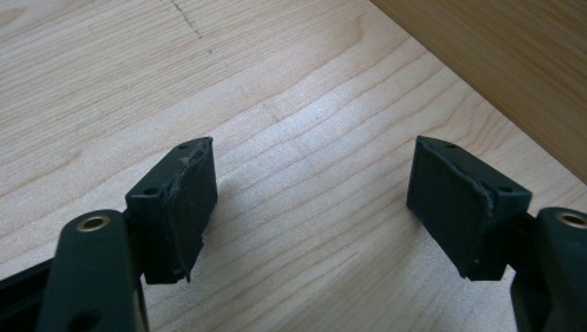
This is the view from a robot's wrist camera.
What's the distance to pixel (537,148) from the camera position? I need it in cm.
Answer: Around 11 centimetres.
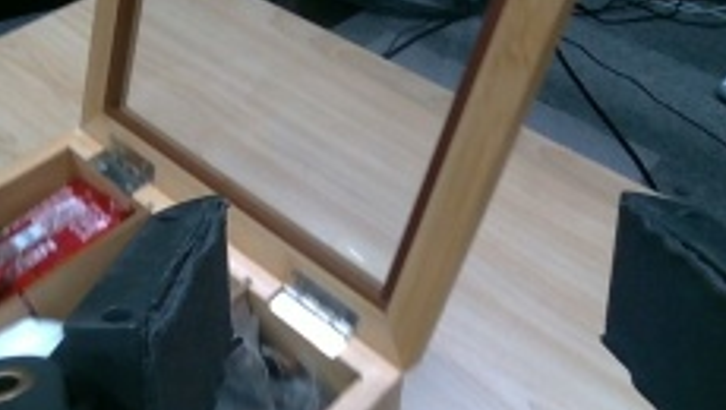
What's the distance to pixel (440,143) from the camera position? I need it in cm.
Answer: Around 25 centimetres.
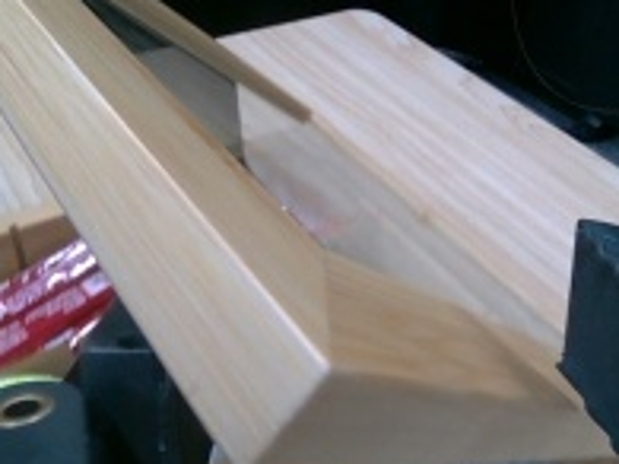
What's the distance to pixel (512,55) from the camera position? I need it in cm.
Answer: Around 165 centimetres.
